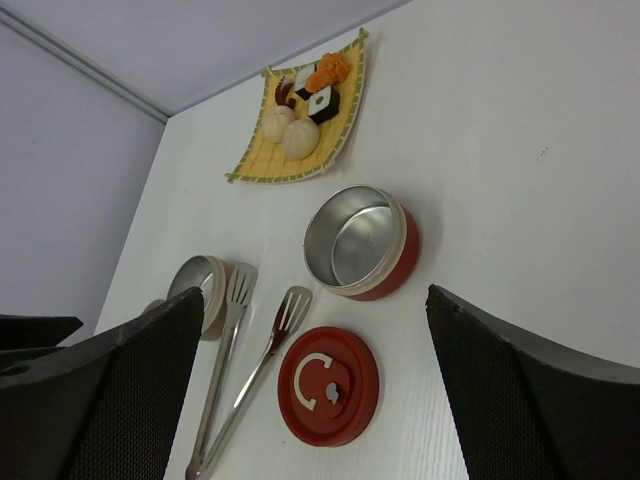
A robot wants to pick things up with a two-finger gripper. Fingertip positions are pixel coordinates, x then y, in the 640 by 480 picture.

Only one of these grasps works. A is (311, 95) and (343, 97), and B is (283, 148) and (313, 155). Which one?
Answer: A

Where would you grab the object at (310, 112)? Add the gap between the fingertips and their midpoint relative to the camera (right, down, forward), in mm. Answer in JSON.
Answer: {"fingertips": [[306, 105], [345, 103]], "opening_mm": 78, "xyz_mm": [9, -193, 549]}

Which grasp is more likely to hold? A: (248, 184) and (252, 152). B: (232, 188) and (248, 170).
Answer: B

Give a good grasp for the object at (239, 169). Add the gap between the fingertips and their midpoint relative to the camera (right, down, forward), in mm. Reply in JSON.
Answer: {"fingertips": [[240, 188], [243, 157]], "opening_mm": 61, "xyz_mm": [-122, -110, 626]}

